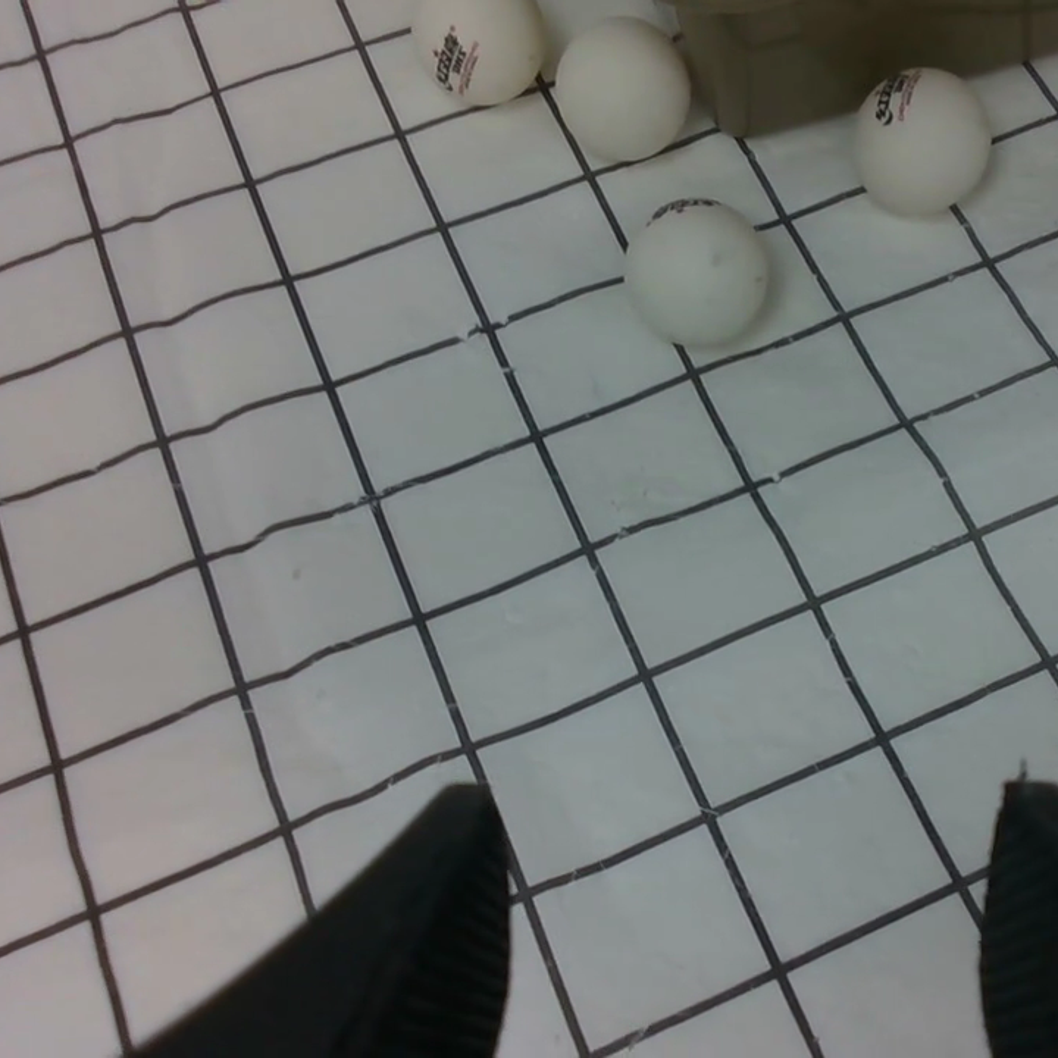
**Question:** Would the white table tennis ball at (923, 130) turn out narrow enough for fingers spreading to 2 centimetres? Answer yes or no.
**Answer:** No

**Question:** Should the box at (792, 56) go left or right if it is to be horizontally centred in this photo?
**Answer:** left

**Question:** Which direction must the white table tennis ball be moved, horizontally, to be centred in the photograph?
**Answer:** left

